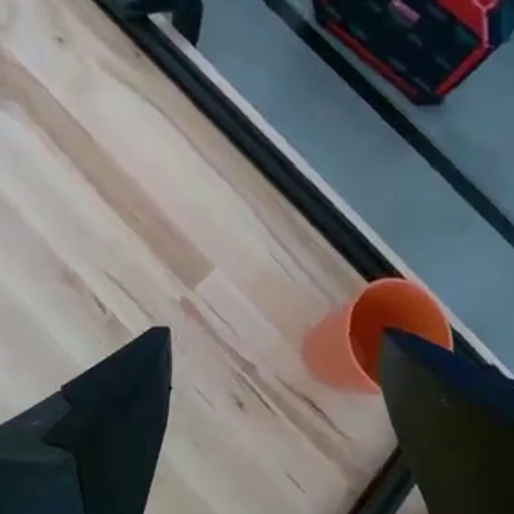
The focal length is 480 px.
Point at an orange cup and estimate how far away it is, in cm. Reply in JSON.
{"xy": [394, 304], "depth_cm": 34.7}
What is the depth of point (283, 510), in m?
0.361
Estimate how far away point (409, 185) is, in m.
1.529
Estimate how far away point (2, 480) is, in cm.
4.1
